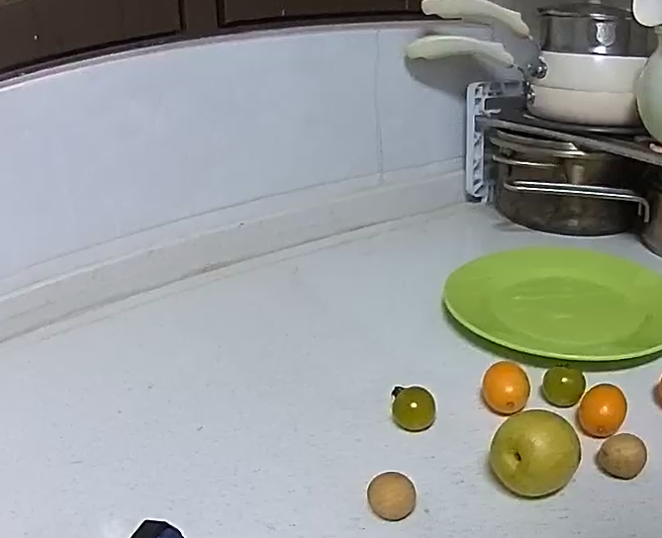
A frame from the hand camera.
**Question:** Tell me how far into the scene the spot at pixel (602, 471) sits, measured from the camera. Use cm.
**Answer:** 32.1

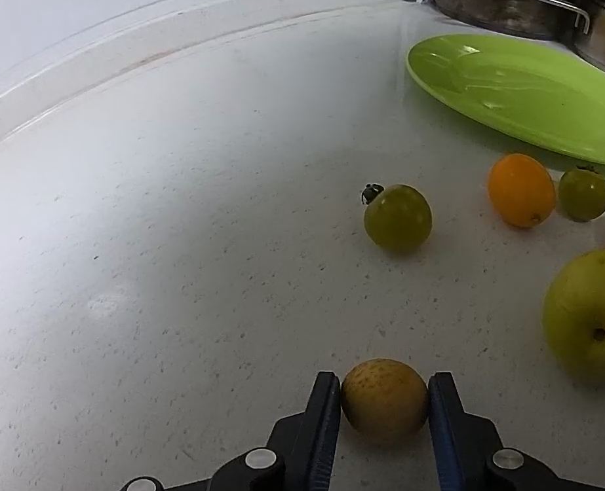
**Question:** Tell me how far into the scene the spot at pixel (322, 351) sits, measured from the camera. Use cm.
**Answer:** 14.1

